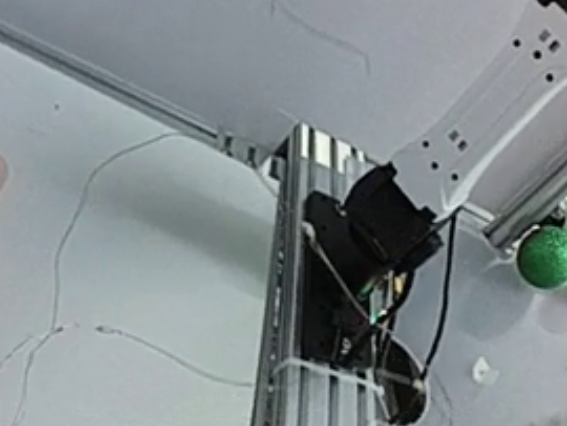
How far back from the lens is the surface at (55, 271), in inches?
21.2 in.

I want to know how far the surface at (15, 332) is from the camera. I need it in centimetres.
48.8 cm.

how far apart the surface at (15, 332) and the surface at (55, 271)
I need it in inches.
2.6 in.

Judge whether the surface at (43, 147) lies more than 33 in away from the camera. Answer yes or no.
No.

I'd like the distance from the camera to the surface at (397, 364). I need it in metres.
0.670 m.

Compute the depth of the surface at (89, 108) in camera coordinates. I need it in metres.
0.669 m.

